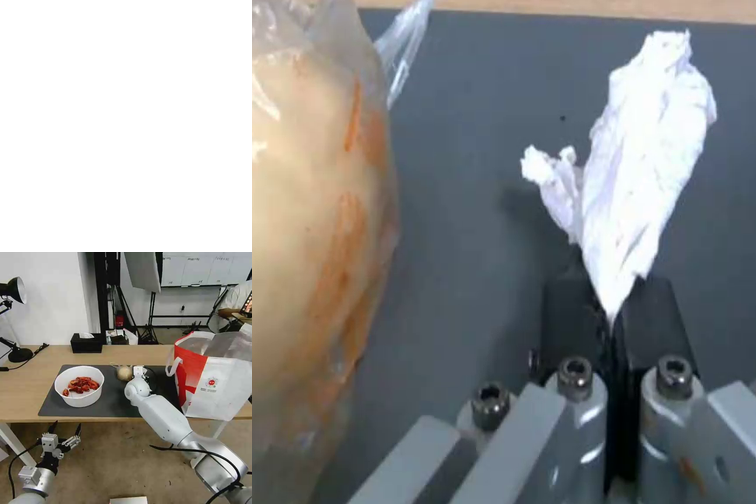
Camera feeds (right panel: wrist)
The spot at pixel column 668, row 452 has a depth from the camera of 8.7 cm.
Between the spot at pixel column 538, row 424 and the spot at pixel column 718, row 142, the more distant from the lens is the spot at pixel column 718, row 142.
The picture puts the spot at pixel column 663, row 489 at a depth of 9.0 cm.
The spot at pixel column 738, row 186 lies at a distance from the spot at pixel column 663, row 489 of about 12.9 cm.
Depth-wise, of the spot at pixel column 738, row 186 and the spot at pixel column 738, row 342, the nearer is the spot at pixel column 738, row 342.
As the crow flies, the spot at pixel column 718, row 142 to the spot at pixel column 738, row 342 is 8.7 cm.
